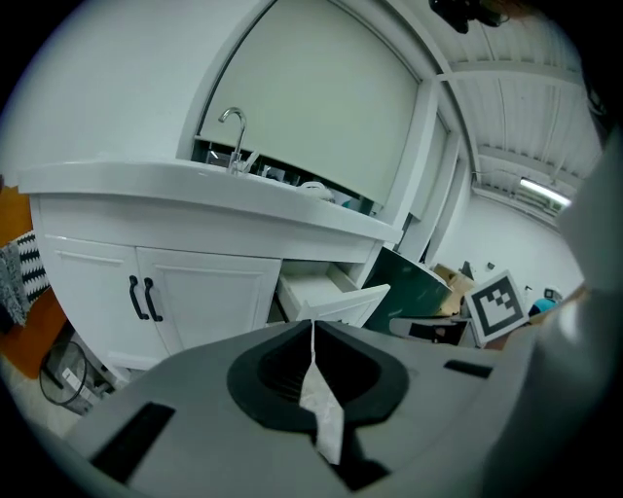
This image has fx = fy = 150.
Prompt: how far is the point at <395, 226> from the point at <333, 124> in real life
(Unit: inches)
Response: Around 42.0 inches.

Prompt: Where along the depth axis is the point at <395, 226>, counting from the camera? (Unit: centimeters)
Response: Approximately 133.9 centimeters.

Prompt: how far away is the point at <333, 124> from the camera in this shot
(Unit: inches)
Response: 32.4 inches from the camera.

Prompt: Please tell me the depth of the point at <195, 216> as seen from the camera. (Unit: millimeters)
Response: It's roughly 206 millimeters from the lens.

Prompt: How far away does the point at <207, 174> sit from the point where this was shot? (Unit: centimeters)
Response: Approximately 16.4 centimeters.

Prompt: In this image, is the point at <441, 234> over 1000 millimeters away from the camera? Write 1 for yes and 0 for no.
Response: 1

